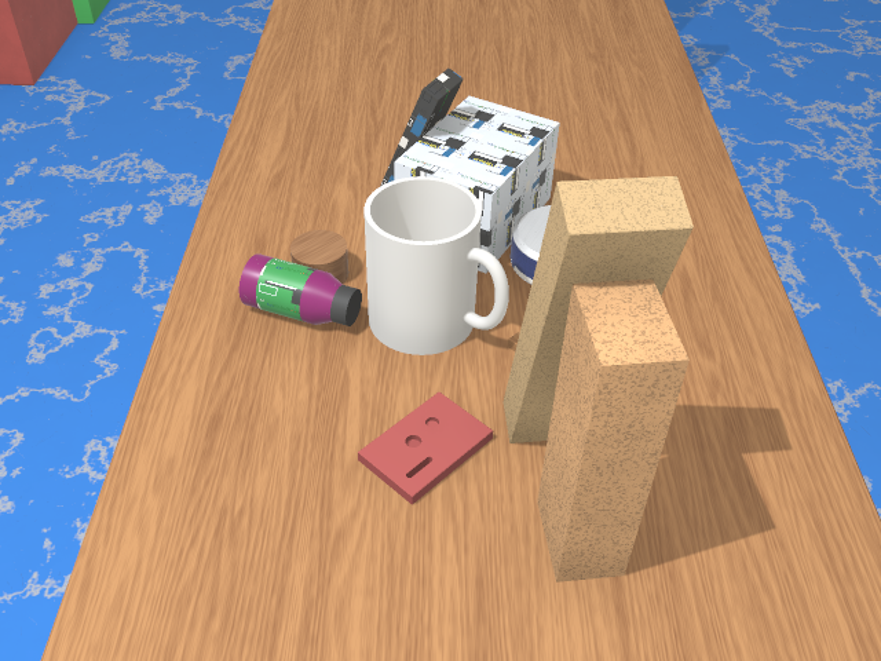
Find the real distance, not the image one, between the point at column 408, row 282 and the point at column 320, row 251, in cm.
12.4
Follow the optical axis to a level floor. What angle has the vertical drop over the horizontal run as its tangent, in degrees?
43
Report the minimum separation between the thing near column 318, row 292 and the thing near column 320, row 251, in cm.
0.5
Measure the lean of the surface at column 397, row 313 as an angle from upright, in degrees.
0
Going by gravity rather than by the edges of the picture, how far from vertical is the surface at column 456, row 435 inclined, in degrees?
90
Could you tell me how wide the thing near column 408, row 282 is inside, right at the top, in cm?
7.6
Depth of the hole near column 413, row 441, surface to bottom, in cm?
0.5
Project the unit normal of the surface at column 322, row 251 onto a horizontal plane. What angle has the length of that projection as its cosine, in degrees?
90
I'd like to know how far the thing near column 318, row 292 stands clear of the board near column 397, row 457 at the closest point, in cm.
9.5
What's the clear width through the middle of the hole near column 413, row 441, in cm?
1.1
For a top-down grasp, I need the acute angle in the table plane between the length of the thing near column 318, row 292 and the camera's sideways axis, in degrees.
21
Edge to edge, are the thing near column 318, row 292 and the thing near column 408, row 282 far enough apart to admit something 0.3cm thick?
Yes
